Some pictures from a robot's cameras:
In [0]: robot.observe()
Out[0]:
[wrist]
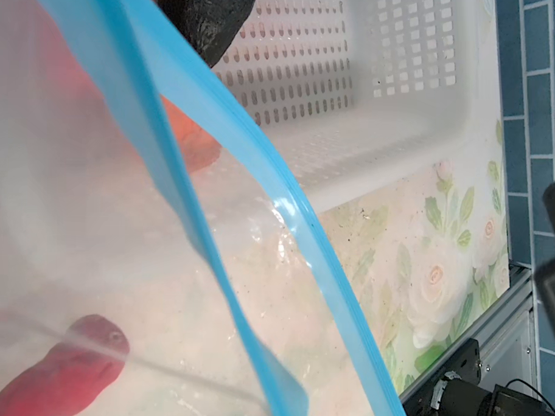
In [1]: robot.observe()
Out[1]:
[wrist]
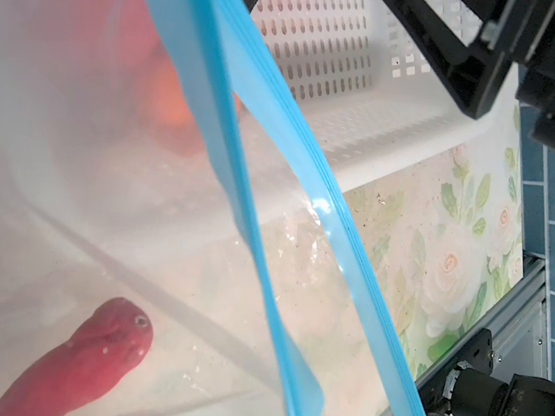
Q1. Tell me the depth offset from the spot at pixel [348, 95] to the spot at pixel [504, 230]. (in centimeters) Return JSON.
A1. {"result_cm": 22.3}

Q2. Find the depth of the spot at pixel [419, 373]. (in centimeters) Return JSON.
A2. {"result_cm": 49.3}

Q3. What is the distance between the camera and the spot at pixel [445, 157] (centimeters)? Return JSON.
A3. {"result_cm": 48.2}

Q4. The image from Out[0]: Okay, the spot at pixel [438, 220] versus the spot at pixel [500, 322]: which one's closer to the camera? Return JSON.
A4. {"result": "spot at pixel [438, 220]"}

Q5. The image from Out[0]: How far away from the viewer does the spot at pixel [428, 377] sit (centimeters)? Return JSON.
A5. {"result_cm": 52.6}

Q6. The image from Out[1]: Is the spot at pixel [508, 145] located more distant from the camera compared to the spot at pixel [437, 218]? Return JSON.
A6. {"result": true}

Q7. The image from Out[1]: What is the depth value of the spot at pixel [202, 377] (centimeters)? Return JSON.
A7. {"result_cm": 29.3}

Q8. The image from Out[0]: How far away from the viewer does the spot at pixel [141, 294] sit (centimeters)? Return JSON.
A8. {"result_cm": 26.8}

